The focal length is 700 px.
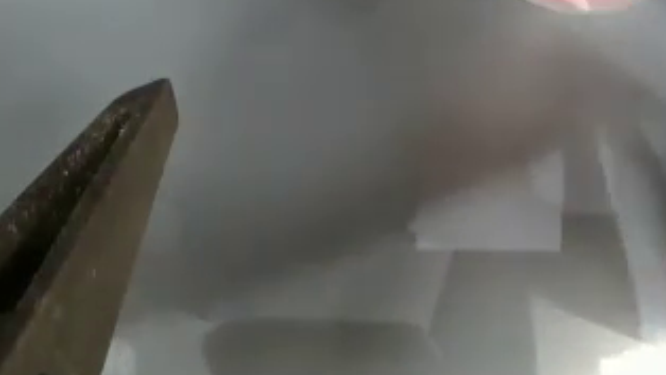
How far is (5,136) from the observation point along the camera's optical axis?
0.21m

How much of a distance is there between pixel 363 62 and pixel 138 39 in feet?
0.23

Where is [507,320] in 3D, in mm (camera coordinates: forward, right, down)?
(178, 46, 35)

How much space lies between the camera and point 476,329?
6.99 inches

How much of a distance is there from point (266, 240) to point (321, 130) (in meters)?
0.04

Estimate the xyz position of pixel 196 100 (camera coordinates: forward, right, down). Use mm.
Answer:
(208, -40, -26)

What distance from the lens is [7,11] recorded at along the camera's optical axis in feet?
0.73

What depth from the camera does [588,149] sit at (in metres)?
0.20

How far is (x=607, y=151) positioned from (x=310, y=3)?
0.10 m

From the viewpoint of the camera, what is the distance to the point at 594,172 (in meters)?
0.19

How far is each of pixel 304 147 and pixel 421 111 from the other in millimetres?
36

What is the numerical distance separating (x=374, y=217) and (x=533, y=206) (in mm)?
44

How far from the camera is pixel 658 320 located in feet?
0.59

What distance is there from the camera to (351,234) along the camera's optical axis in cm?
18.8

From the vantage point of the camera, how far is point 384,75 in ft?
0.68

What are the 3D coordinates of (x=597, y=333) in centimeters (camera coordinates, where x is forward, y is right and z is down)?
(17.8, 6.9, 3.8)

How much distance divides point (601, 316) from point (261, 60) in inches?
4.82

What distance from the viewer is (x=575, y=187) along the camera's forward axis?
0.630 feet
